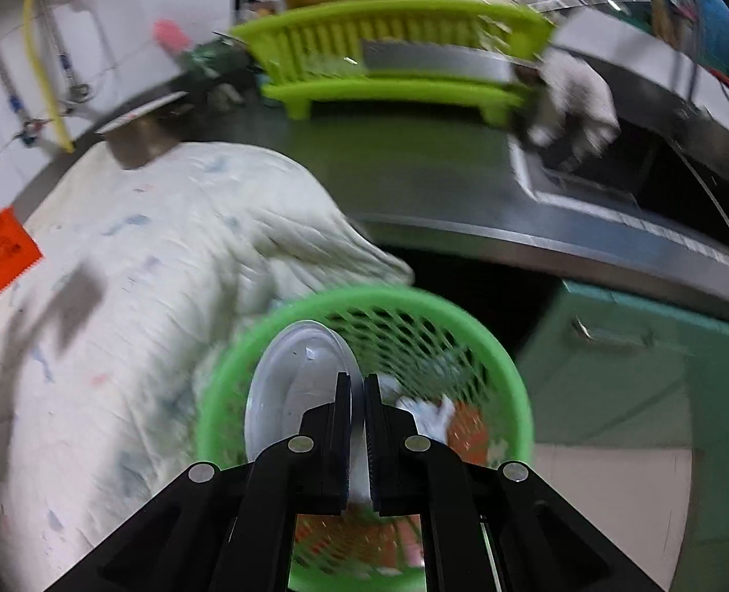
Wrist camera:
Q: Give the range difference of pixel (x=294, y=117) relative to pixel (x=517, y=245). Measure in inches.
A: 7.7 inches.
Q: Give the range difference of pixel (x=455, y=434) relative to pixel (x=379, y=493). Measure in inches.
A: 10.1 inches.
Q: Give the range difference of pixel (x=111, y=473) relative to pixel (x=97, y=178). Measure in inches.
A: -11.9 inches.
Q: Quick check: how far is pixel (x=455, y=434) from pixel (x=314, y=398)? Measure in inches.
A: 9.5 inches.
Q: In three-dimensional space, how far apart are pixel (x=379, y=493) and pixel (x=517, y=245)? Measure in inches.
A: 9.2 inches.
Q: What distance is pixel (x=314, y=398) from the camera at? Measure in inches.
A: 5.8 inches.
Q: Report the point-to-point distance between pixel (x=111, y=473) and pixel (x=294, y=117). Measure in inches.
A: 20.2 inches.
